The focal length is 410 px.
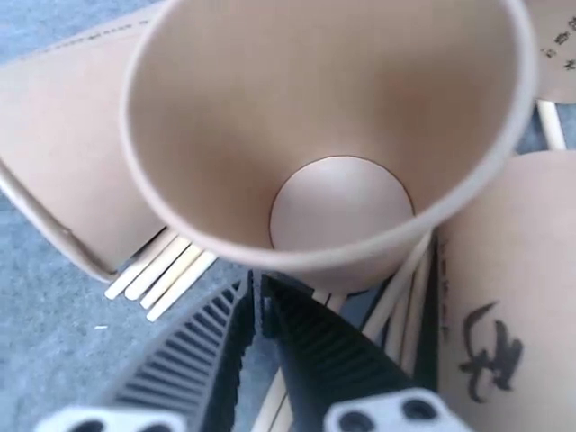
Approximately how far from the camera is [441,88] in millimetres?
93

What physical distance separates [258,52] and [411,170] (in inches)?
2.42

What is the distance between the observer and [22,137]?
0.318ft

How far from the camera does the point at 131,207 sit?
11.3 centimetres

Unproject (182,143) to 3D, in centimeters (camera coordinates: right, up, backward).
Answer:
(-2.3, 1.6, -9.1)

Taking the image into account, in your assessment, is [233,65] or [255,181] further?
[255,181]

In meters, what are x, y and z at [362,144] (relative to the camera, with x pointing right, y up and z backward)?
(0.027, 0.026, -0.144)

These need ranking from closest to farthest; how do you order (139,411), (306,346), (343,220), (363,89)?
1. (139,411)
2. (306,346)
3. (363,89)
4. (343,220)

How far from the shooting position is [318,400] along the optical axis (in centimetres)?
7.7

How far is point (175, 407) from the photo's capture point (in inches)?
2.97

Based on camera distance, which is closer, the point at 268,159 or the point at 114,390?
the point at 114,390

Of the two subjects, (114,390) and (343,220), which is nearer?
(114,390)

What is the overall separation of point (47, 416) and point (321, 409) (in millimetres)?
119

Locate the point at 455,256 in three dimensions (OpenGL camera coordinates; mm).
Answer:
(46, -11, -111)

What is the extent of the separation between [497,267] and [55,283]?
0.15 metres

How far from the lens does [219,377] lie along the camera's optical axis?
0.08m

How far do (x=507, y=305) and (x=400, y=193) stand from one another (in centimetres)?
6.2

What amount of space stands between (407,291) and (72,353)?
0.404 ft

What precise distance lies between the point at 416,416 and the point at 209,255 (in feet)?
0.33

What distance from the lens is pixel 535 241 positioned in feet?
0.32

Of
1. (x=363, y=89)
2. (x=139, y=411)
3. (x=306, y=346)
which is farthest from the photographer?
(x=363, y=89)

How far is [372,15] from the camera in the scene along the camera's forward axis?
9.1 centimetres

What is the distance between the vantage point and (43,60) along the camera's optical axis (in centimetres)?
10.6
